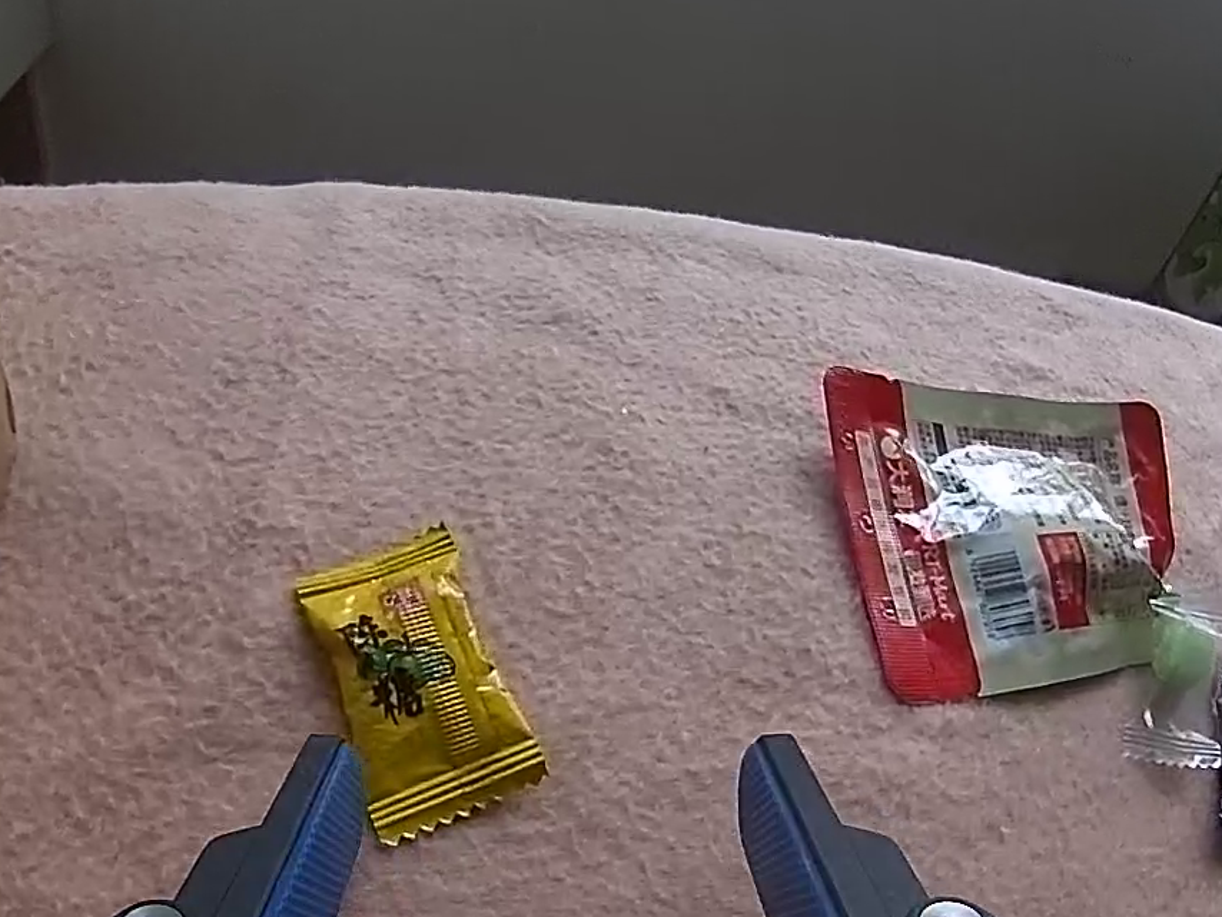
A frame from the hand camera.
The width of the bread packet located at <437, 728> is 2.4 centimeters.
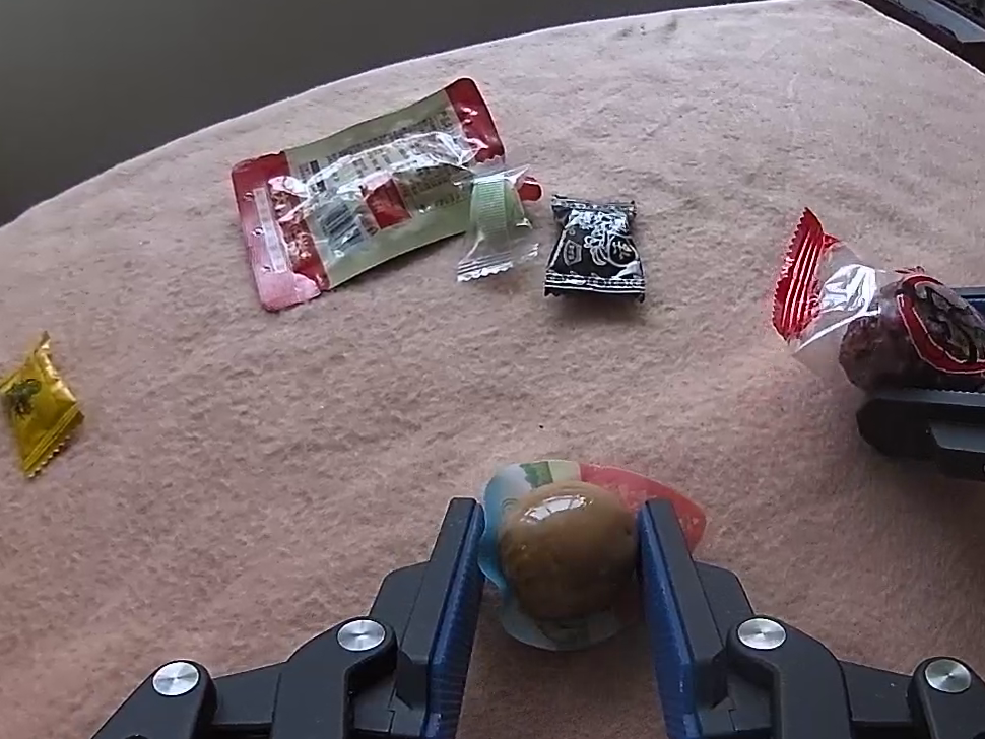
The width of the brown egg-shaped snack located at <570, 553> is 2.5 centimeters.
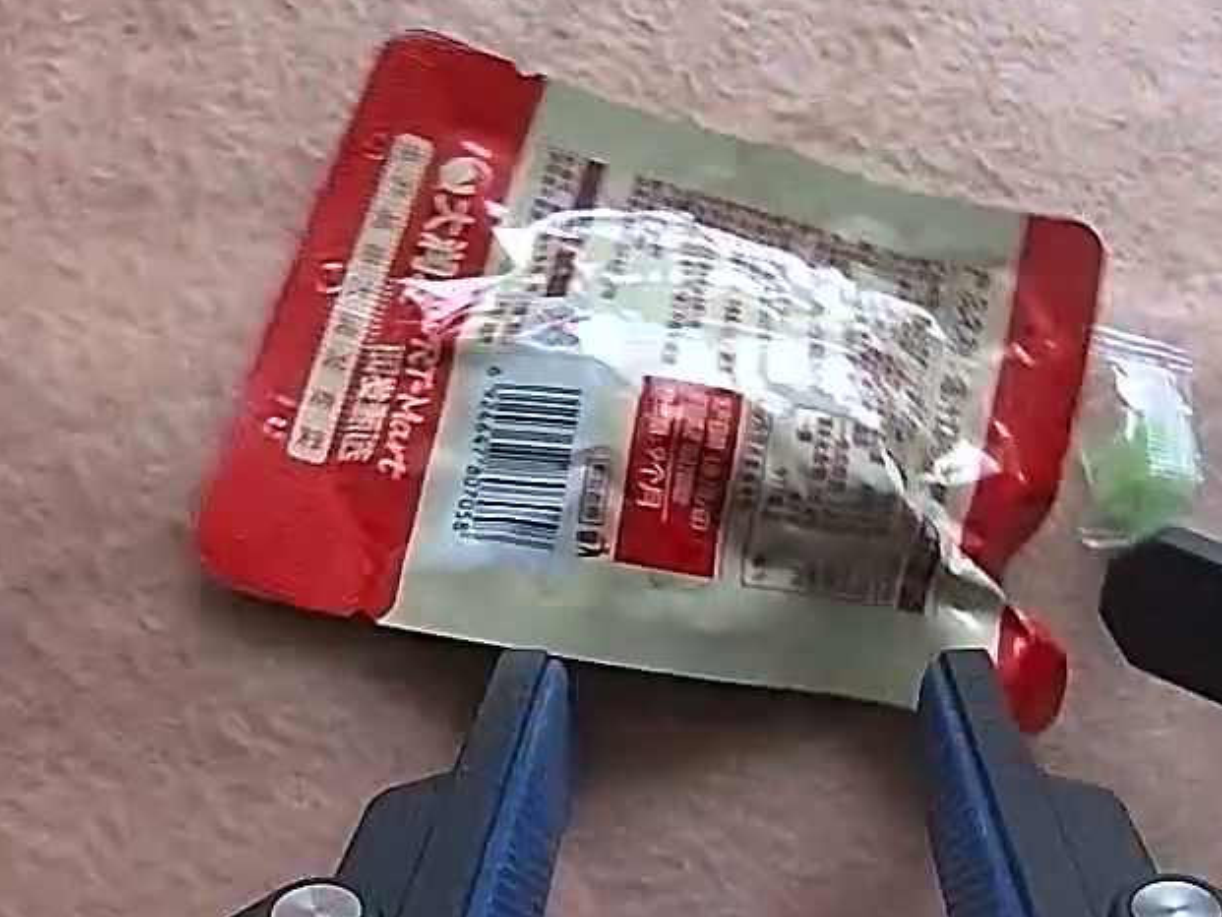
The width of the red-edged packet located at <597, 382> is 9.5 centimeters.
